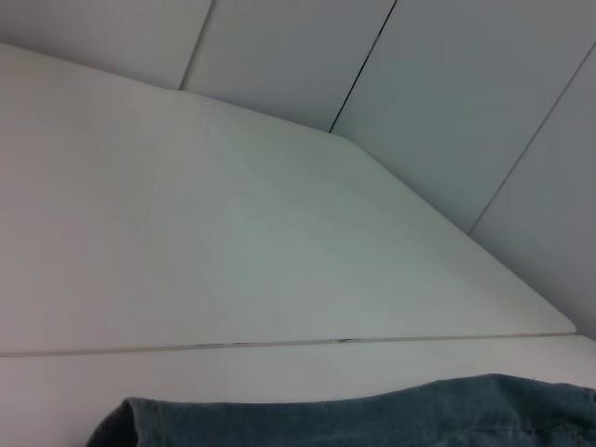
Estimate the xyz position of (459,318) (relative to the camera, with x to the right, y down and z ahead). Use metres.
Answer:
(0.188, 0.102, 0.640)

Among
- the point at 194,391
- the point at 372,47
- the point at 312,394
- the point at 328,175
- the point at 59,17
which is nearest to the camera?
the point at 194,391

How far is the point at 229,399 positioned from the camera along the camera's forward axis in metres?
0.362

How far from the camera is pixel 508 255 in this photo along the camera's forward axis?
0.922 m

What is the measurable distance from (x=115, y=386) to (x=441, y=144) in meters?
0.835

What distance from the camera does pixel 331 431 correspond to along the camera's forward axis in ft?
1.178

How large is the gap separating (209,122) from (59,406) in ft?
1.982

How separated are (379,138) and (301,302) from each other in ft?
2.290

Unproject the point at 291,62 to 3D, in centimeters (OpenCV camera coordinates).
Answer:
(-0.2, -30.3, 105.0)

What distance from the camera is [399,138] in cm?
110.6

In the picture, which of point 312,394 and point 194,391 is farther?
point 312,394

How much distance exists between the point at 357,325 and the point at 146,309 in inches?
7.93

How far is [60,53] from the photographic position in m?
0.804

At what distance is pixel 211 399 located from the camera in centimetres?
35.6

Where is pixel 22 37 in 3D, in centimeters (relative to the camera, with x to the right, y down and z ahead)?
(-36.0, -25.3, 76.6)

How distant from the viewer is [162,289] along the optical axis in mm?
430

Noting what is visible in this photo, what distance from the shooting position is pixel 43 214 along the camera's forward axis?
0.446m

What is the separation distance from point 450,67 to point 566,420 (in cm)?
71.1

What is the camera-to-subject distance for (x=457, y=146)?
1011 mm

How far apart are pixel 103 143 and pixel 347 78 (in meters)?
0.671

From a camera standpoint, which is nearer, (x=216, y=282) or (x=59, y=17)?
(x=216, y=282)

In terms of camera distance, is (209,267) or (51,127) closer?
(209,267)

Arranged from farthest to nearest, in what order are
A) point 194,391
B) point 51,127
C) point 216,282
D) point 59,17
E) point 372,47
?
1. point 372,47
2. point 59,17
3. point 51,127
4. point 216,282
5. point 194,391
